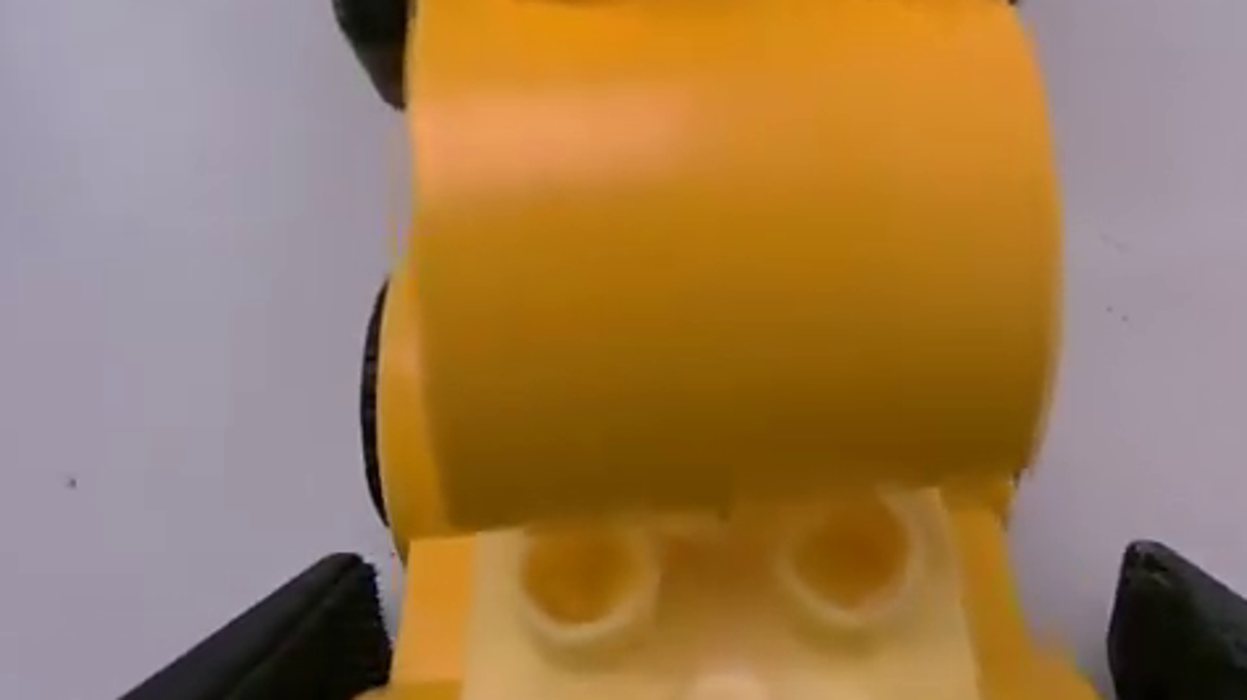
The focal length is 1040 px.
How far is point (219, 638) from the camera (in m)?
0.075
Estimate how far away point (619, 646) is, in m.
0.058
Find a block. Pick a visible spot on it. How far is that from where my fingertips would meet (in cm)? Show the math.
Where the fingertips would meet: pixel (744, 606), depth ~ 9.5 cm
Block: pixel (753, 677), depth ~ 5.7 cm
Ahead = object depth - fingertip depth = 5.7 - 9.5 = -3.8 cm
Right of the fingertips ~ 0.0 cm
Down from the fingertips ~ -1.0 cm
Total distance = sqrt(ahead**2 + right**2 + down**2) = sqrt((-3.8)**2 + 0.0**2 + (-1.0)**2) = 3.9 cm
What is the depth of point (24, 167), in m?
0.146
